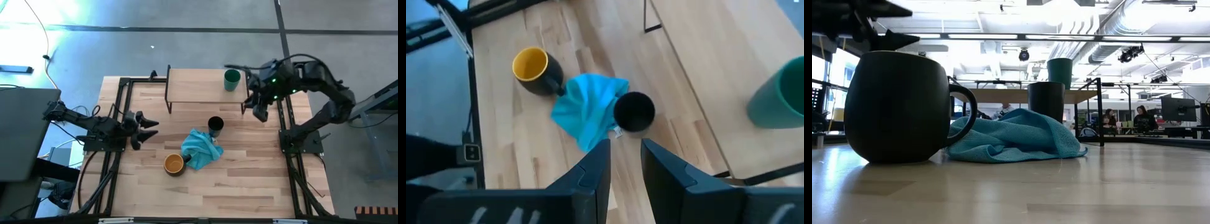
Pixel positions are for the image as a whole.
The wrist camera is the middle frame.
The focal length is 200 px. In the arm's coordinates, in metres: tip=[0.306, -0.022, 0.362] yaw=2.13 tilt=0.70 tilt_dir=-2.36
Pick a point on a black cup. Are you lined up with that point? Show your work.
Black cup: at (633, 112)
Where the gripper would land, going straight down: (644, 171)
Gap right in the picture ≈ -0.016 m
Gap up in the picture ≈ 0.122 m
Picture right, in the arm's axes = (cos(yaw), sin(yaw)) = (cos(2.13), sin(2.13)) = (-0.531, 0.848)
Picture up, in the arm's axes = (-sin(yaw), cos(yaw)) = (-0.848, -0.531)
Move = gap right * picture right + gap up * picture up = -0.016 * (-0.531, 0.848) + 0.122 * (-0.848, -0.531) = (-0.095, -0.078) m
Goal = tip + move = (0.306, -0.022) + (-0.095, -0.078) = (0.211, -0.100) m
Distance to move = sqrt((-0.095)^2 + (-0.078)^2) = 0.123 m
Lined up (within 0.02 m)? 0.123 >= 0.02, so no
